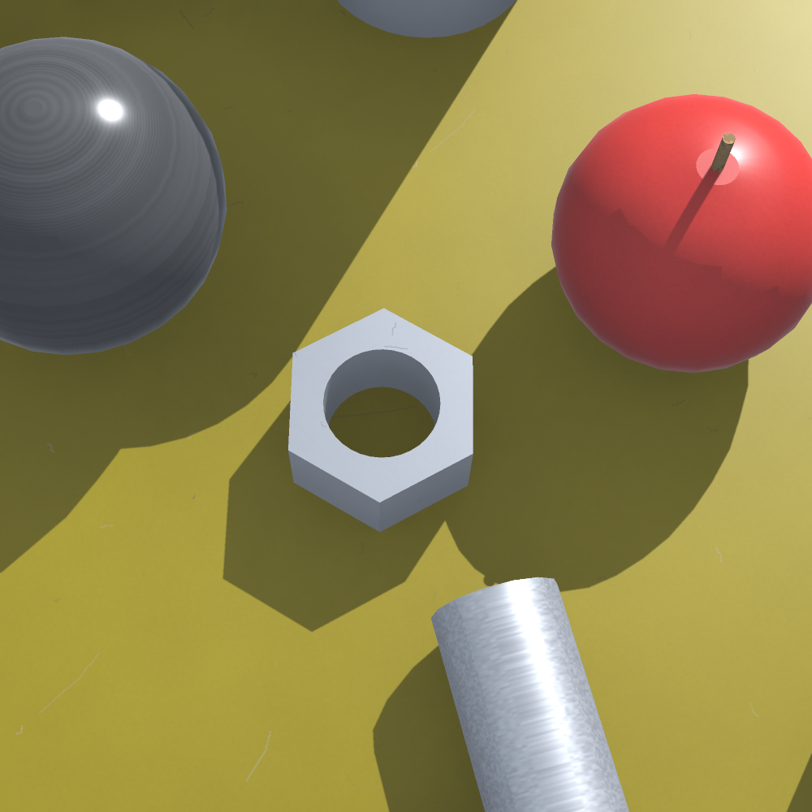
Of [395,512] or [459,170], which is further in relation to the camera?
[459,170]

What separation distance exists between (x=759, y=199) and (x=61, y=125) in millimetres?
137

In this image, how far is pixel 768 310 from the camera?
0.949 ft

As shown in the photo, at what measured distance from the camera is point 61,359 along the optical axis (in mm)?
326

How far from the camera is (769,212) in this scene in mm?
283

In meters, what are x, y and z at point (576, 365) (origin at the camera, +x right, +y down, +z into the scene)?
(0.039, -0.009, 0.327)

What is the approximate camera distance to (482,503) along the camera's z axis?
1.031 feet

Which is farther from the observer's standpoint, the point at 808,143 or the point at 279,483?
the point at 808,143

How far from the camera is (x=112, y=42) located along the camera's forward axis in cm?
36.0

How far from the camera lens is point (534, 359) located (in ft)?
1.08

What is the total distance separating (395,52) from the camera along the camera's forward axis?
1.181 ft

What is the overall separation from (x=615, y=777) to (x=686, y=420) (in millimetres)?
87

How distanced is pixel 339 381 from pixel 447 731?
7.8 centimetres

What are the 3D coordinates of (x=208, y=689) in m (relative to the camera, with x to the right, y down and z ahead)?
(-0.041, 0.059, 0.298)

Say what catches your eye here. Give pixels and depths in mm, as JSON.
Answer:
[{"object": "ball", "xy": [100, 196], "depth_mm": 274}]

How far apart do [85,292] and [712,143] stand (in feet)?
0.42

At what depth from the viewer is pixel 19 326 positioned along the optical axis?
0.29 metres

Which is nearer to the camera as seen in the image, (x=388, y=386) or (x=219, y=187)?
(x=219, y=187)
